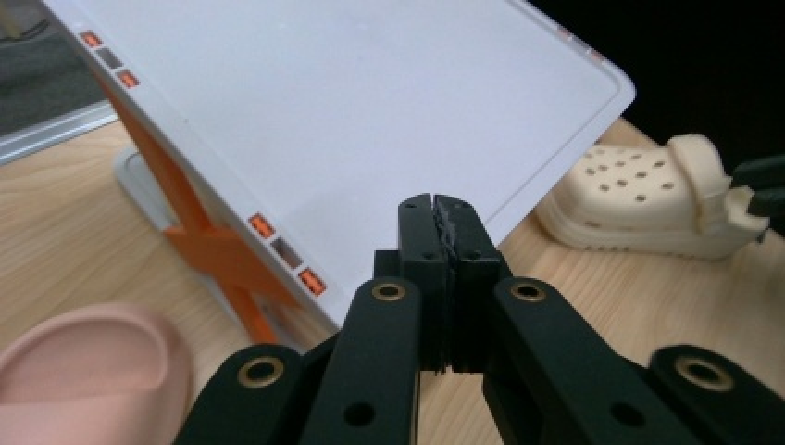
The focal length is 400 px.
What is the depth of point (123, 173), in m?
0.310
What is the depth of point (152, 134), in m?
0.156
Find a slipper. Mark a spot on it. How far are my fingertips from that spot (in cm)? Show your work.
Where the fingertips would meet: at (428, 229), depth ≈ 11.2 cm
Slipper: at (641, 199), depth ≈ 36.3 cm
Ahead = object depth - fingertip depth = 36.3 - 11.2 = 25.1 cm
Right of the fingertips ≈ 21.6 cm
Down from the fingertips ≈ -2.3 cm
Total distance = sqrt(ahead^2 + right^2 + down^2) = sqrt(25.1^2 + 21.6^2 + (-2.3)^2) = 33.2 cm
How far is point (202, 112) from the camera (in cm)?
15.8
